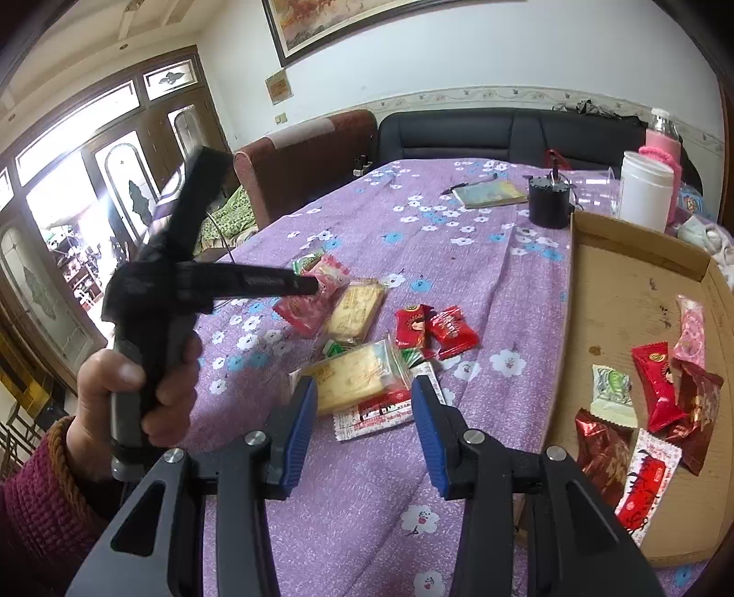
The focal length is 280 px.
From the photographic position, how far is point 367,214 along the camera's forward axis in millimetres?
429

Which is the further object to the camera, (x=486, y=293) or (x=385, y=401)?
(x=486, y=293)

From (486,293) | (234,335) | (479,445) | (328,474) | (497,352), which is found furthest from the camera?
(234,335)

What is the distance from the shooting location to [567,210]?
10.83 inches

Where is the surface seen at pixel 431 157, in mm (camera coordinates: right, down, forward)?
(361, -816, 1335)

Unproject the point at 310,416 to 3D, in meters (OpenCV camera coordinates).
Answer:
(-0.021, 0.041, 0.100)

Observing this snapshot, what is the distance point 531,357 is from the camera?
17.1cm

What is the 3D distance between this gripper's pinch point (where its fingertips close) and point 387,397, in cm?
4.6

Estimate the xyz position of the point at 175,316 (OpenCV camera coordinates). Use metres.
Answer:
(-0.114, 0.005, 0.143)

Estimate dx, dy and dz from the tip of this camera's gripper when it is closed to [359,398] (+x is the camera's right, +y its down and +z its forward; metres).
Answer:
(-0.004, 0.019, 0.040)

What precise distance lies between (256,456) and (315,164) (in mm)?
1589

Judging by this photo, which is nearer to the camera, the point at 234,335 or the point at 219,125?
the point at 234,335

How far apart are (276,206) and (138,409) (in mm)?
1389

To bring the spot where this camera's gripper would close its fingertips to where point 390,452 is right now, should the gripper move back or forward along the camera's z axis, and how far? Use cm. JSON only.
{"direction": "forward", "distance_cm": 2.3}

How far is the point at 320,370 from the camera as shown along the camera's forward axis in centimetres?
19.1

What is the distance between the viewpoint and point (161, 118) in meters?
1.895

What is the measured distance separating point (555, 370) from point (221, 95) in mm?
3663

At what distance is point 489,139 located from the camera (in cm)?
110.3

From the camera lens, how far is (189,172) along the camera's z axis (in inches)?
4.91

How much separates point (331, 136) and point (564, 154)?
1244 mm

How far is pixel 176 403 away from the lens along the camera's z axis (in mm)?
140

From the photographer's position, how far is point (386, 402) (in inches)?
6.64

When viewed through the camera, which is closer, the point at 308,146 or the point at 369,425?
the point at 369,425

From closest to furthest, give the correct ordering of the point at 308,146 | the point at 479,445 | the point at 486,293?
the point at 479,445
the point at 486,293
the point at 308,146

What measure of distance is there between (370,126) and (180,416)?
1932mm

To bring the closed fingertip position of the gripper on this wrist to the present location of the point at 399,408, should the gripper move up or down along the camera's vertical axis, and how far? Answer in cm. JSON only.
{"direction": "down", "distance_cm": 2.5}

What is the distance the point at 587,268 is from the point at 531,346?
125 millimetres
